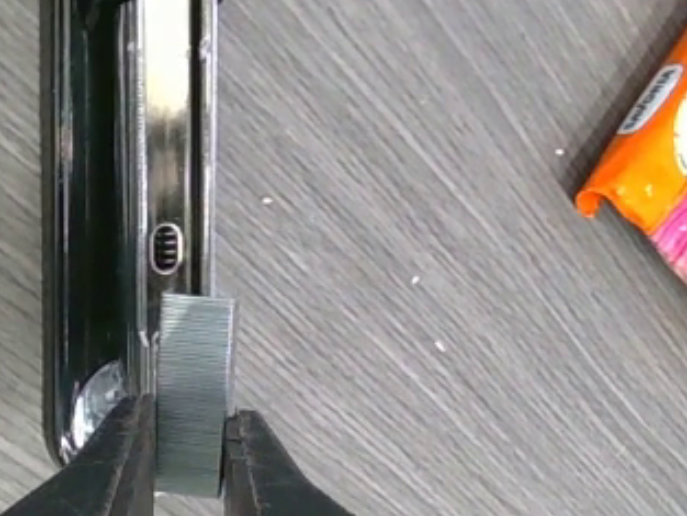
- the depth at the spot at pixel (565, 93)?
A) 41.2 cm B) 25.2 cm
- B)
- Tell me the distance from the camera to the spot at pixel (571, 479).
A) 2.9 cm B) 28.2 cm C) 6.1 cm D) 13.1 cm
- B)
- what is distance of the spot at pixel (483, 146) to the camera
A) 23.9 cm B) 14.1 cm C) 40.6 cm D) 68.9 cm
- A)
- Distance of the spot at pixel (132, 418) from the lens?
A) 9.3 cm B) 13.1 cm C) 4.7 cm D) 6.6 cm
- B)
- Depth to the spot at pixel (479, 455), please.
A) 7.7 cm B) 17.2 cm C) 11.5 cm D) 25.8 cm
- D)
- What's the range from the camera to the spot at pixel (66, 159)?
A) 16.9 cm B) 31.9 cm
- A)
